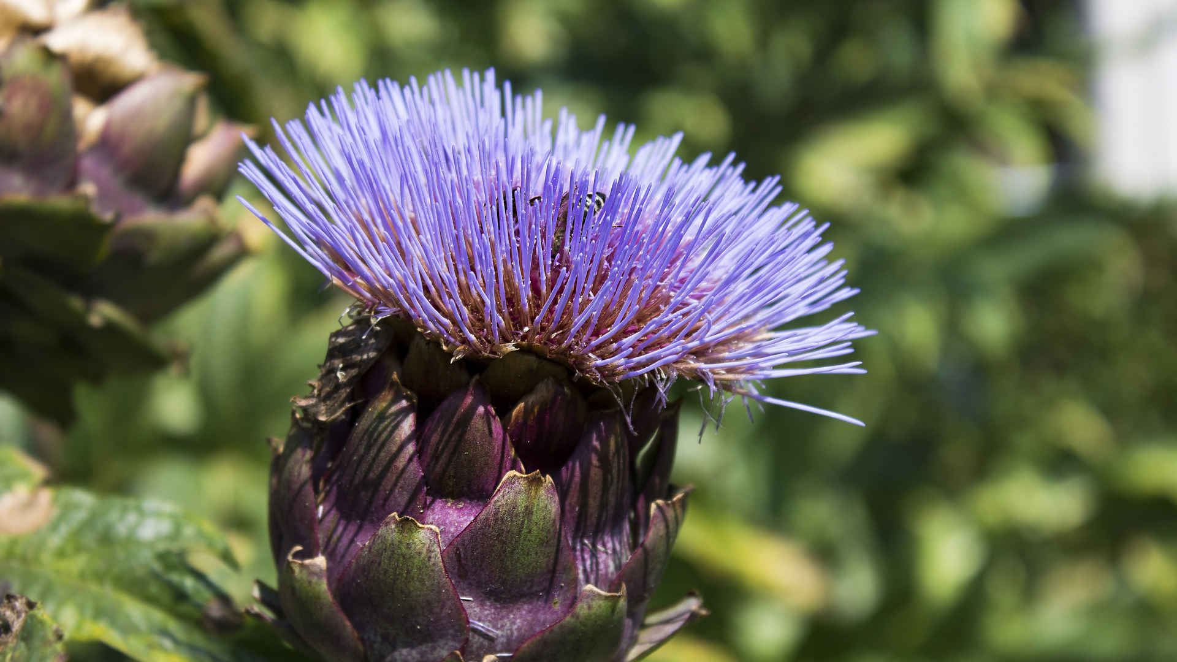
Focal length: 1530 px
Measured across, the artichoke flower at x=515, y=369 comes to 122 mm.
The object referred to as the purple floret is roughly 128 mm long.
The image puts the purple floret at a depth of 304 mm.
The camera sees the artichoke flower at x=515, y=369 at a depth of 293 mm.
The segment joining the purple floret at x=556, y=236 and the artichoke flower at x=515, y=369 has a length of 30 mm.
